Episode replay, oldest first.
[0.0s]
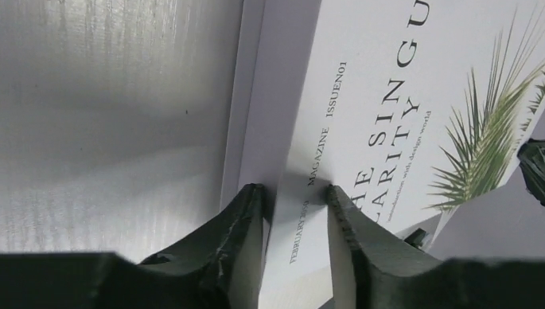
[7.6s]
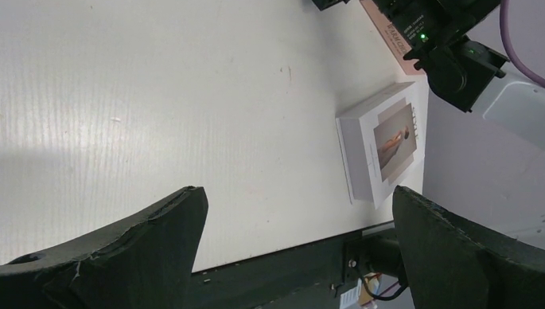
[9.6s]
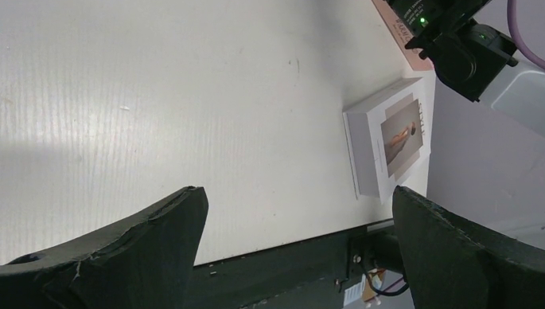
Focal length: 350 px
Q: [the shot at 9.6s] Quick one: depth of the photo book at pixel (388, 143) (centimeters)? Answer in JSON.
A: {"value_cm": 54.4}
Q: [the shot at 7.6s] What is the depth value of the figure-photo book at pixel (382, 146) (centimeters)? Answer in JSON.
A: {"value_cm": 55.1}
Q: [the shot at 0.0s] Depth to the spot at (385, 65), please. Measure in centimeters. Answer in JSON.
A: {"value_cm": 13.6}
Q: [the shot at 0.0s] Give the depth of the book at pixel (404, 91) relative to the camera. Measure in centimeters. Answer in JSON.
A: {"value_cm": 15.2}
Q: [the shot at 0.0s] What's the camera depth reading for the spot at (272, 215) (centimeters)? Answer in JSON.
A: {"value_cm": 13.8}
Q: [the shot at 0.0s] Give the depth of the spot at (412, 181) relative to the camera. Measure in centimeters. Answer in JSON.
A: {"value_cm": 20.0}
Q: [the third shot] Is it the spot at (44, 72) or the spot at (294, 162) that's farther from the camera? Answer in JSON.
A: {"value": "spot at (294, 162)"}
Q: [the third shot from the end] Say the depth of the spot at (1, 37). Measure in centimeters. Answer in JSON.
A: {"value_cm": 8.4}
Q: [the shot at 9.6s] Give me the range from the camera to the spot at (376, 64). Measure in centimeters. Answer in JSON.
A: {"value_cm": 58.8}
